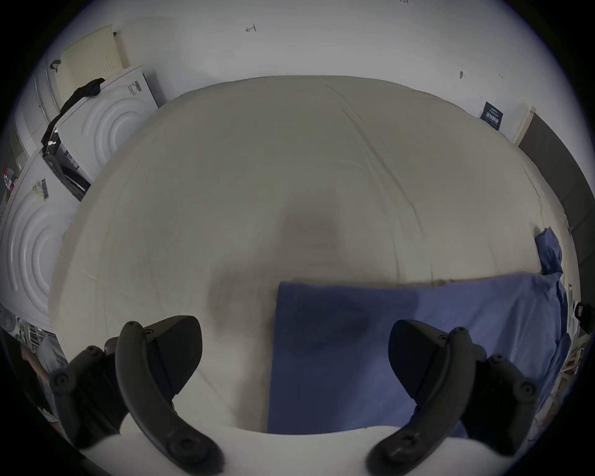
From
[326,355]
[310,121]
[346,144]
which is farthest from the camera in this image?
[310,121]

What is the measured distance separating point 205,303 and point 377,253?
0.145 metres

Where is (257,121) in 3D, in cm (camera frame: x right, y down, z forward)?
(-6.9, -20.0, 25.2)

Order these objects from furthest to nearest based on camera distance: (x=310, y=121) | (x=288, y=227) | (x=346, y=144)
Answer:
1. (x=310, y=121)
2. (x=346, y=144)
3. (x=288, y=227)

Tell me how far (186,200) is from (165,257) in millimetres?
71

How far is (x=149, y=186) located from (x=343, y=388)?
342 millimetres

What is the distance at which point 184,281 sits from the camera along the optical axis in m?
0.132

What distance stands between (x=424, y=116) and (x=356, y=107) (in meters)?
0.182

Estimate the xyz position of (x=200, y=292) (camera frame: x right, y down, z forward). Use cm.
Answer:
(-8.1, 4.5, 12.7)

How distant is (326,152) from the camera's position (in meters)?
0.195

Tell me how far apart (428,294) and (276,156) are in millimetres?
213

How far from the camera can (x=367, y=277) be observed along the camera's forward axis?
0.125 meters

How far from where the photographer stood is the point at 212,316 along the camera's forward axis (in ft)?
0.386

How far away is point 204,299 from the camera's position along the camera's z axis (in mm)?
124

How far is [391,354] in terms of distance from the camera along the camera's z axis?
7.5 centimetres

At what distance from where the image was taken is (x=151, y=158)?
251mm

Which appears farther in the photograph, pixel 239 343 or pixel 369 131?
pixel 369 131

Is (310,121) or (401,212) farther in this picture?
(310,121)

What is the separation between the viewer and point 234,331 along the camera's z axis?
0.112 m

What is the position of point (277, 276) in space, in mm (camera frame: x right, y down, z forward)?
(-16, 29, 130)

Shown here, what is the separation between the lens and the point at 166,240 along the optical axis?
15.3 centimetres

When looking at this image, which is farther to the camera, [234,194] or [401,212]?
[234,194]

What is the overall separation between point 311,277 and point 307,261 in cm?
1.4
